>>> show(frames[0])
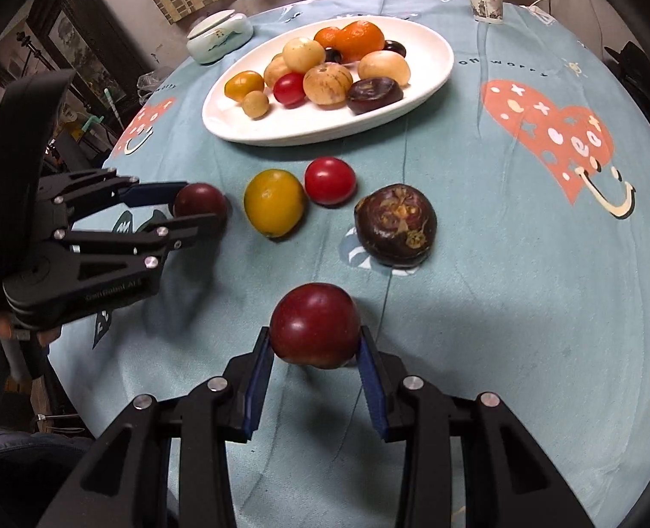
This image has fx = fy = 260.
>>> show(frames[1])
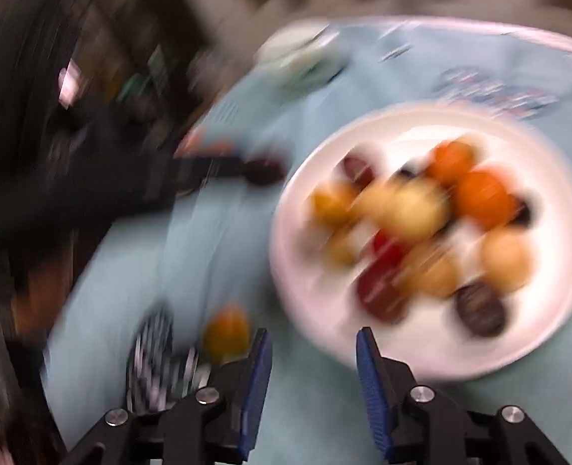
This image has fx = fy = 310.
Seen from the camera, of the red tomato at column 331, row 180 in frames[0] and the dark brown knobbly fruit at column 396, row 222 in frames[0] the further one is the red tomato.
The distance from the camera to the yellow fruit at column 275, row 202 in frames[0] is 5.6 inches.
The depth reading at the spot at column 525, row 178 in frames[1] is 7.9 inches.
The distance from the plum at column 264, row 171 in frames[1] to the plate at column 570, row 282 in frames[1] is 7.9 inches.
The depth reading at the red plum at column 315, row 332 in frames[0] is 3.8 inches.
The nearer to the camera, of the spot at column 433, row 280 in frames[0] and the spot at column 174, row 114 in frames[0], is the spot at column 433, row 280 in frames[0].
